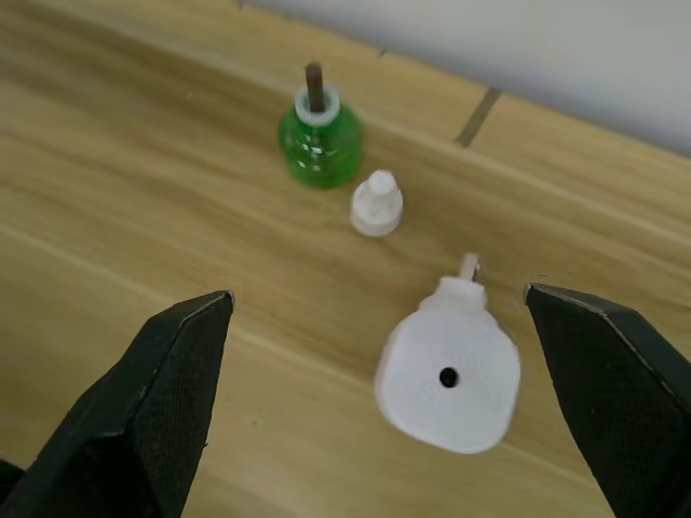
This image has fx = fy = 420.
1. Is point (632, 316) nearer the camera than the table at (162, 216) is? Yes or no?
yes
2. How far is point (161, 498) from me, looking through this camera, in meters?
approx. 0.064m
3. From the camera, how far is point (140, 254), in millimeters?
approx. 237mm
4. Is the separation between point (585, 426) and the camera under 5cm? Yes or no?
no
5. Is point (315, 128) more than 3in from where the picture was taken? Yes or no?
yes
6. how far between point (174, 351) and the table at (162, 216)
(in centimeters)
approx. 19.7cm
